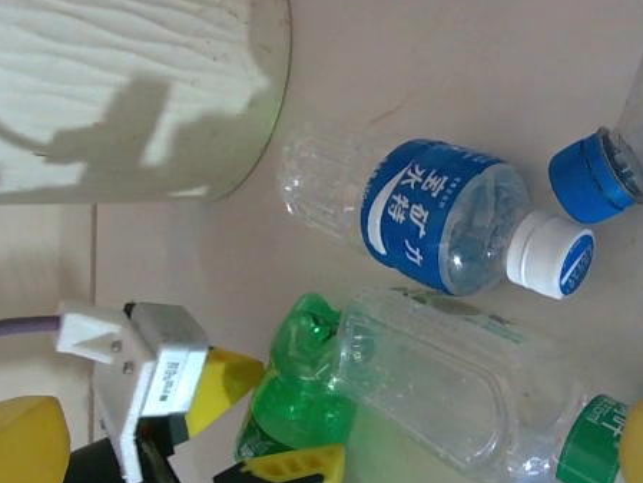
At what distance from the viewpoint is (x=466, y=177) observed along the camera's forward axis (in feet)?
0.725

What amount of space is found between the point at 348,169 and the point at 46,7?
0.170 m

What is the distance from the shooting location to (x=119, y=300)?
61.5 cm

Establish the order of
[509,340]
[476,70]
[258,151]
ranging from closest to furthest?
[509,340]
[476,70]
[258,151]

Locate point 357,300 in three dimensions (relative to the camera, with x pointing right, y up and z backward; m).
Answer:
(0.017, -0.028, -0.266)

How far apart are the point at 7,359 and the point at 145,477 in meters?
0.496

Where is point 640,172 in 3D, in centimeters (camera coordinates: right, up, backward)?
(11.0, 2.4, -18.9)

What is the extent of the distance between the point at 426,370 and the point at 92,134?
0.228 metres

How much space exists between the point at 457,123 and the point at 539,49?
2.10 inches

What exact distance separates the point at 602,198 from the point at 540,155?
63 mm

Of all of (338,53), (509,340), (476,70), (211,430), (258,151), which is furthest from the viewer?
(211,430)

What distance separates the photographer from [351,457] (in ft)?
1.124

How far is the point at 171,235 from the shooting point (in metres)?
0.526

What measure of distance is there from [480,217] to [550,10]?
10.7cm

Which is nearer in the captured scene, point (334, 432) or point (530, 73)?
point (530, 73)

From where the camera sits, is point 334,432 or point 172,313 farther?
point 334,432

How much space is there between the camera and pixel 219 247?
1.514 feet

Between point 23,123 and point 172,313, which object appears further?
point 23,123

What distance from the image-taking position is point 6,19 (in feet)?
0.865

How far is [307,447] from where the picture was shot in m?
0.305

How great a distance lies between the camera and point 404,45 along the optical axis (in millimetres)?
314

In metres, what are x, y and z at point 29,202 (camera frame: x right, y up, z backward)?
(-0.188, 0.025, -0.365)

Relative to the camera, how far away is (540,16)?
25.3 centimetres
